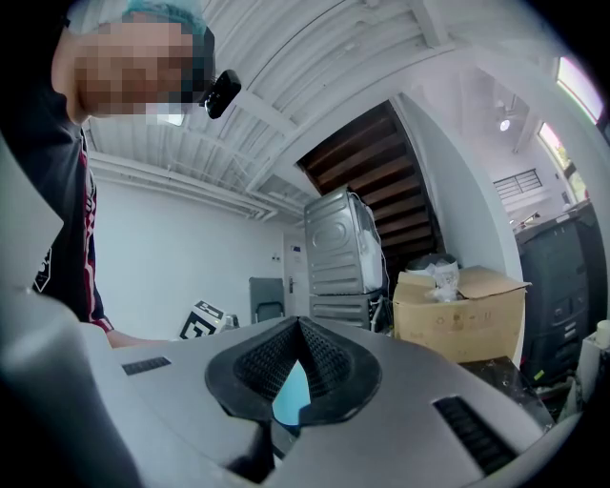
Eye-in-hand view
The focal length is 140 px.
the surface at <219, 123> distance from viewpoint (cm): 117
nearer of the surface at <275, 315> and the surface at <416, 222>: surface at <416, 222>
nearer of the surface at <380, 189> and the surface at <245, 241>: surface at <380, 189>
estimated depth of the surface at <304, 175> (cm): 180
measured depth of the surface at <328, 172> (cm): 178
